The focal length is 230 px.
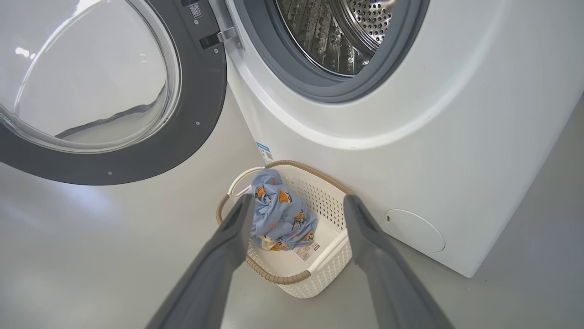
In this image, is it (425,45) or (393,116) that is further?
(393,116)

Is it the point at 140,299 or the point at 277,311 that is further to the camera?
the point at 140,299

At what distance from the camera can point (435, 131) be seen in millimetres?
248

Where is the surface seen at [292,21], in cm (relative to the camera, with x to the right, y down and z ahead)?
(0.4, -27.4, 43.1)

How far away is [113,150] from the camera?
0.423 m

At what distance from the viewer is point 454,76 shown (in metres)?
0.212

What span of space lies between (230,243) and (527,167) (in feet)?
0.901

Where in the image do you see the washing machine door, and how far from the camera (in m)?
(200, 114), 0.466 m

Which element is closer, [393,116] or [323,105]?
[393,116]

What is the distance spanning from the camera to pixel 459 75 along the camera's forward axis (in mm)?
207

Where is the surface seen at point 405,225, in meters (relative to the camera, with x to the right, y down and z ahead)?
(0.201, 0.110, 0.391)

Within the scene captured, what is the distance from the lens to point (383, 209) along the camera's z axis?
1.345 feet

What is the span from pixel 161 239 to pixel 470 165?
0.727 m

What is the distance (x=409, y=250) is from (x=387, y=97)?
0.317 m

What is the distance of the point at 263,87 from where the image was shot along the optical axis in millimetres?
480

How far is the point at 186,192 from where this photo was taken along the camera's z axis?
773mm

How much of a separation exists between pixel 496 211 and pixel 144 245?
0.784 meters

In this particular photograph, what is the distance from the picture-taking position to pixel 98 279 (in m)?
0.580
